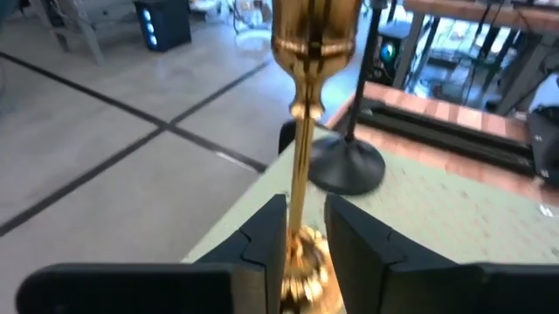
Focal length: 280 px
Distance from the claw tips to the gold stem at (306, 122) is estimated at 3.3 cm.
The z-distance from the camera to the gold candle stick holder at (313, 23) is 8.2 cm.
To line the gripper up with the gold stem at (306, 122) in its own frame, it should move 0.1 cm left and 3.3 cm up.
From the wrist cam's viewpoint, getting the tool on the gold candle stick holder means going up.
